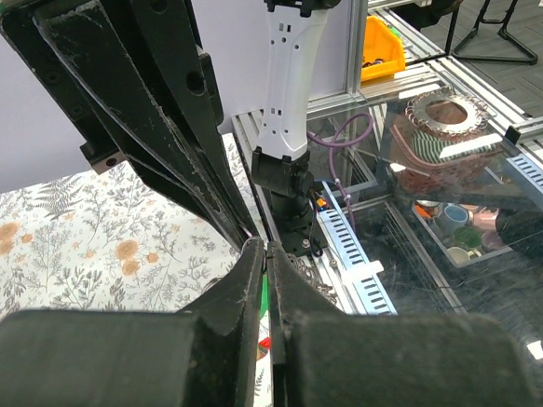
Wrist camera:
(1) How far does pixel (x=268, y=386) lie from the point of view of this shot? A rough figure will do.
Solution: 18 inches
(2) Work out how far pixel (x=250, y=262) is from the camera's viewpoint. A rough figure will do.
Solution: 5 inches
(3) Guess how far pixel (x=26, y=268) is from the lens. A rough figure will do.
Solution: 25 inches
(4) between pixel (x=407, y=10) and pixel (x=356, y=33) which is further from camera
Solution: pixel (x=407, y=10)
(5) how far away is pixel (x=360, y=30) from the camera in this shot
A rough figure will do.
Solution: 29 inches
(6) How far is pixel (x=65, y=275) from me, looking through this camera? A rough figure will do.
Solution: 24 inches
